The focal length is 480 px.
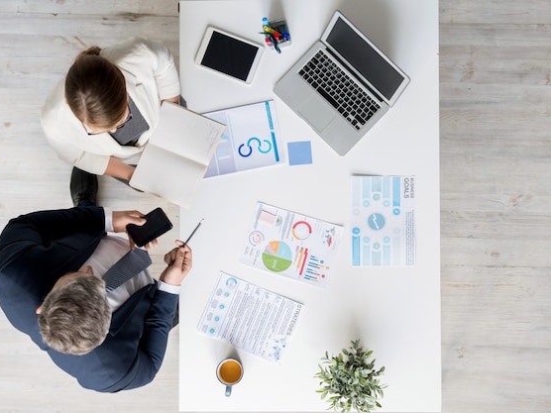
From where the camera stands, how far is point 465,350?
7.23ft

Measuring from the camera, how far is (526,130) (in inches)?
88.7

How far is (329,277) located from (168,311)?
1.74 feet

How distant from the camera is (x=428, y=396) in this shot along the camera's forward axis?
155 cm

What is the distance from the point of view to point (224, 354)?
1.55 metres

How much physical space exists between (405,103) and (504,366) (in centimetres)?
139

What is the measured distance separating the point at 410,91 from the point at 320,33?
0.35 metres

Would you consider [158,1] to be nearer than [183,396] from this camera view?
No

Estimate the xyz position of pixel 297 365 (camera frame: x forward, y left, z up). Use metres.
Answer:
(1.56, -0.07, -0.52)

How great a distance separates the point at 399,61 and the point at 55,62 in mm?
1594

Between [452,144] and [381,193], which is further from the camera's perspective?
[452,144]

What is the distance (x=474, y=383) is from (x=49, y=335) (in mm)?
1849

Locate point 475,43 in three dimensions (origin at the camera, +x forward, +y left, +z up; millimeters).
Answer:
(2252, -933, 764)

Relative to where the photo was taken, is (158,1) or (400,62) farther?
(158,1)

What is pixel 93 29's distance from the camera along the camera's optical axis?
2.24 m

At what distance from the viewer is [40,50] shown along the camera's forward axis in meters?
2.23

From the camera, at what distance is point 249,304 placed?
5.11 ft

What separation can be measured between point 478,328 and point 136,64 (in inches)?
72.5

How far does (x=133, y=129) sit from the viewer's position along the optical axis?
58.9 inches

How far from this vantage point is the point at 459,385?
7.20 feet

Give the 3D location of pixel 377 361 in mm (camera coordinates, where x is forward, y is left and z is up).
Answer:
(1561, -330, -502)
